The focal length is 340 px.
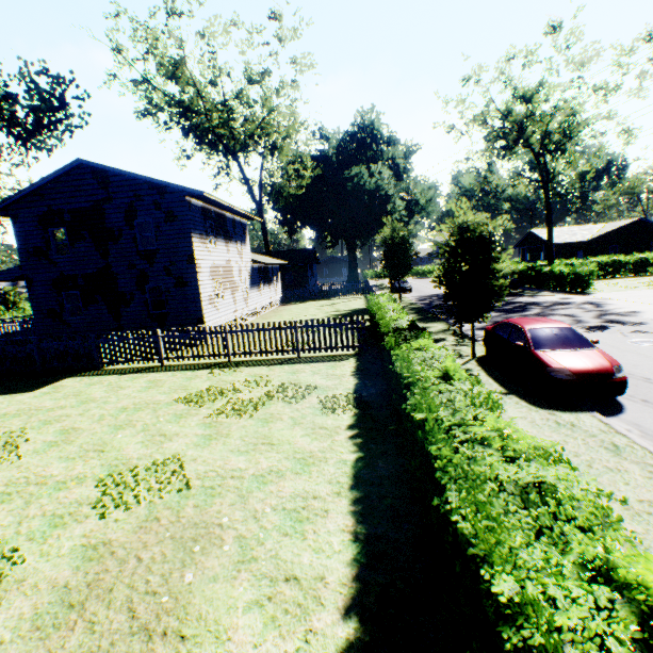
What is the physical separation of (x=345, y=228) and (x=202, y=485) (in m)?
47.9

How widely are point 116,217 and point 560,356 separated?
21175 millimetres

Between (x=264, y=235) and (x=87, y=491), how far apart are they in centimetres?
3818

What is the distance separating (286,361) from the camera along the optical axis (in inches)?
567

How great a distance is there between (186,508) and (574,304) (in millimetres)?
25436

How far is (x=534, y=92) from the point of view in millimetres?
29263

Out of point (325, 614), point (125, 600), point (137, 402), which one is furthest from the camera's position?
point (137, 402)

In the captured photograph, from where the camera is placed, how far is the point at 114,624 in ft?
12.7

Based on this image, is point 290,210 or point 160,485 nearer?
point 160,485

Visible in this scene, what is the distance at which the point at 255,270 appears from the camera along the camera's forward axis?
1161 inches

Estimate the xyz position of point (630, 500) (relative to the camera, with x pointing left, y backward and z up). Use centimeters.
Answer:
(-438, -483, -251)

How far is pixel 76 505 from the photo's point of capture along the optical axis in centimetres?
607

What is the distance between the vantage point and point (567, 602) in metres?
1.99

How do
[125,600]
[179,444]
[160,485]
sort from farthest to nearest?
[179,444], [160,485], [125,600]

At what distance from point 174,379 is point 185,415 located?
4104 millimetres

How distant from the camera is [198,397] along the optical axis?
1093 centimetres

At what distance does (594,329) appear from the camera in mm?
15235

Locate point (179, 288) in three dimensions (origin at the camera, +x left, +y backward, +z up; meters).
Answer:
(8.18, -19.12, 2.13)

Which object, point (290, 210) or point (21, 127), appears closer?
point (21, 127)

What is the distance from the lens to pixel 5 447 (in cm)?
849

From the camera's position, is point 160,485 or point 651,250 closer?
point 160,485

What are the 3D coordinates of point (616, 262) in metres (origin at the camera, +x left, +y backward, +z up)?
(-32.46, -37.66, 7.15)

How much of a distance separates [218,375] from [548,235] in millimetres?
38113
